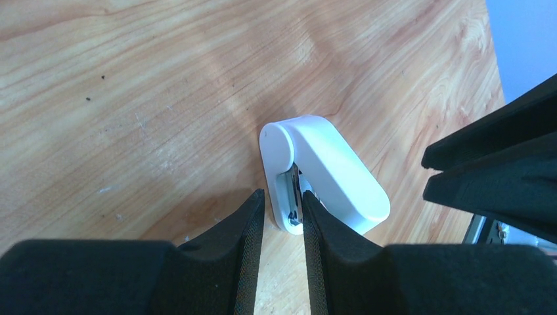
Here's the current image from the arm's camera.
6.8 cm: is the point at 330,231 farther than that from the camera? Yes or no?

yes

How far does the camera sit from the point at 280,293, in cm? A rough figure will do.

16 cm, roughly.

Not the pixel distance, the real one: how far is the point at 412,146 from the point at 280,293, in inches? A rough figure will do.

I'd say 7 in.

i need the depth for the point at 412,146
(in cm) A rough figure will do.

Around 26 cm.

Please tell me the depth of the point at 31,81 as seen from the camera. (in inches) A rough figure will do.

Around 4 in.

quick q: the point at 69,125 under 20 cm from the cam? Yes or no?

yes

